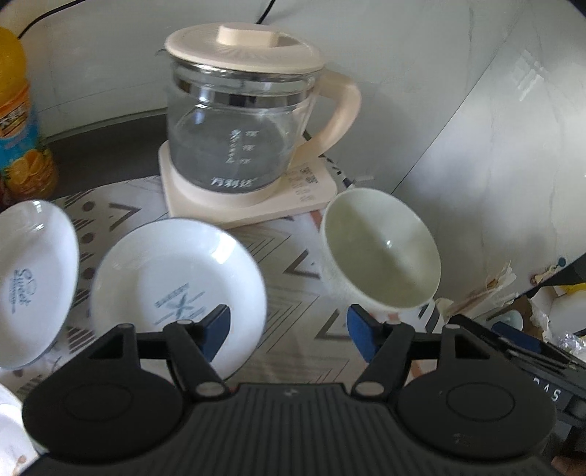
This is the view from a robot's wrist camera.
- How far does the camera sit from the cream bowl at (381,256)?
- Approx. 35.6 centimeters
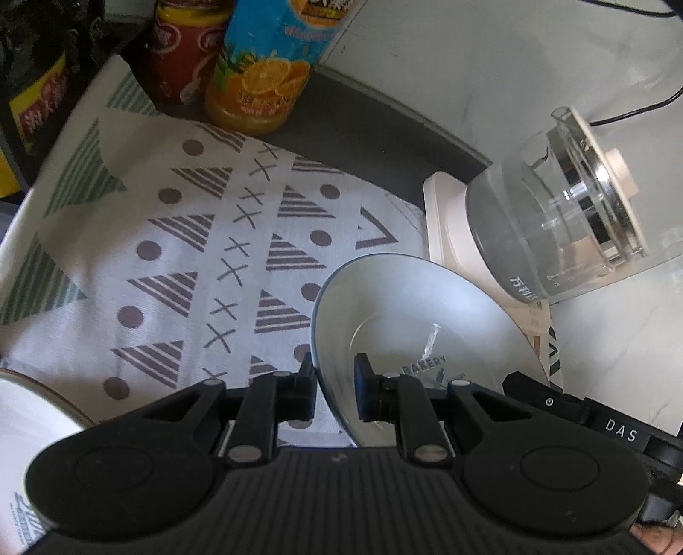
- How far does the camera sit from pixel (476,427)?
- Approx. 7.0 centimeters
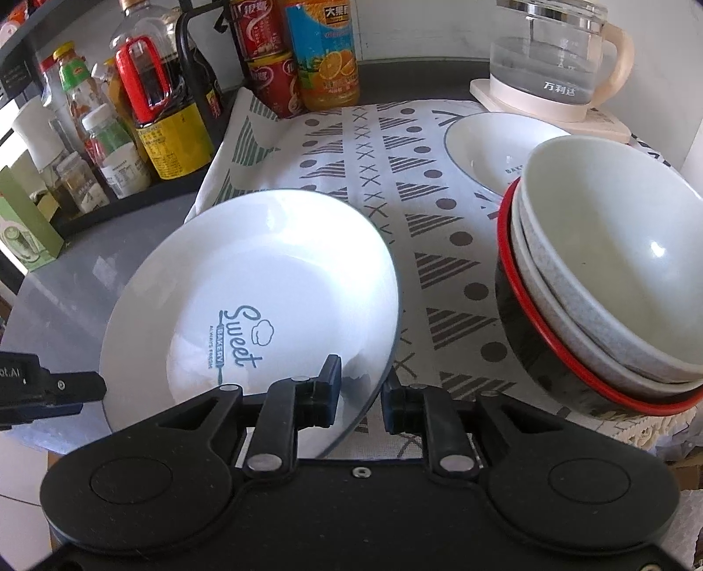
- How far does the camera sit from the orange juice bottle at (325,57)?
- Approx. 33.8 centimeters
